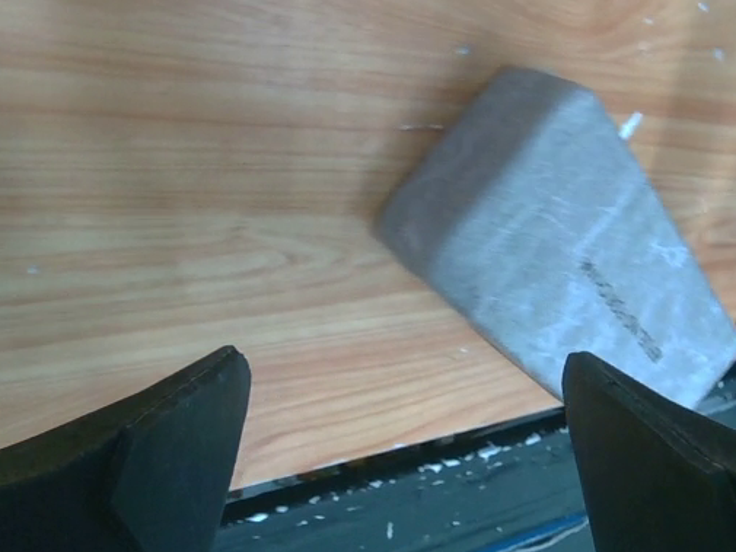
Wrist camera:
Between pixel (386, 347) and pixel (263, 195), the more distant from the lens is pixel (386, 347).
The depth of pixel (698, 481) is 3.1in.
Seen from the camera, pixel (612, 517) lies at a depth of 4.4in.
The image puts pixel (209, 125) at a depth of 6.0in.
